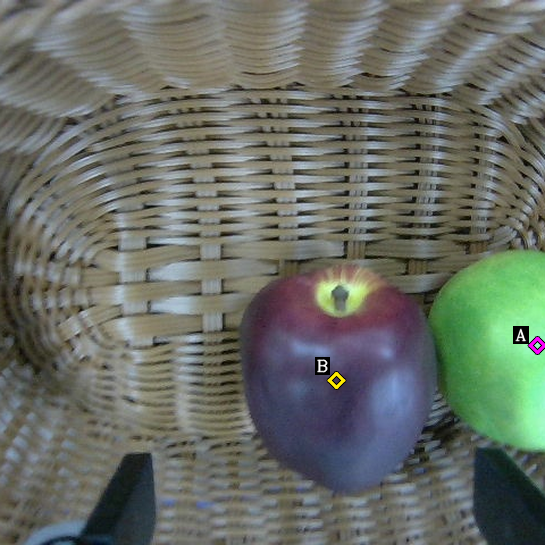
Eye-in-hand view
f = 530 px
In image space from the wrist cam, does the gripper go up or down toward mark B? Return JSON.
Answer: {"answer": "up"}
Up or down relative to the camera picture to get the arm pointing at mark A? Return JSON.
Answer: {"answer": "up"}
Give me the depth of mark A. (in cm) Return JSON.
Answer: {"answer_cm": 19.5}
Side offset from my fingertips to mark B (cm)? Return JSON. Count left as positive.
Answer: {"left_cm": -1.0}
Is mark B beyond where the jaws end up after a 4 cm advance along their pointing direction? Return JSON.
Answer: {"answer": false}
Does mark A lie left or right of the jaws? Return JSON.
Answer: {"answer": "right"}
